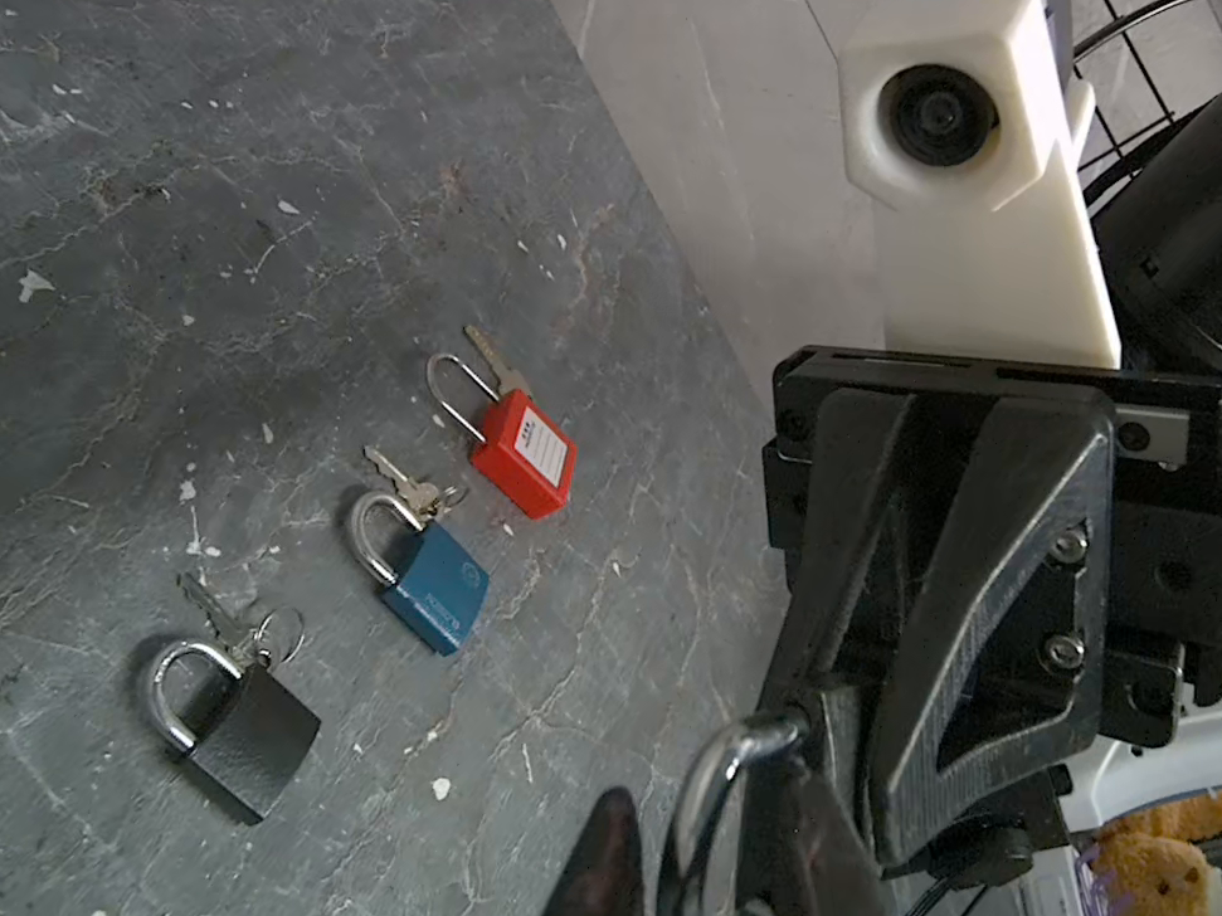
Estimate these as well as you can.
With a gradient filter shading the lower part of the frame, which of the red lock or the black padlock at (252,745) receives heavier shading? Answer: the black padlock
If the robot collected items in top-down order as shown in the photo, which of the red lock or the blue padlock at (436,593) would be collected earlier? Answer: the red lock
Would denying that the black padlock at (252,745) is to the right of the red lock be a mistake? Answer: no
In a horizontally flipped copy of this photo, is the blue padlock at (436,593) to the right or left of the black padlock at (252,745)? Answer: left
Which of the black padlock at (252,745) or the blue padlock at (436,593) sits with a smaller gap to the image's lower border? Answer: the black padlock
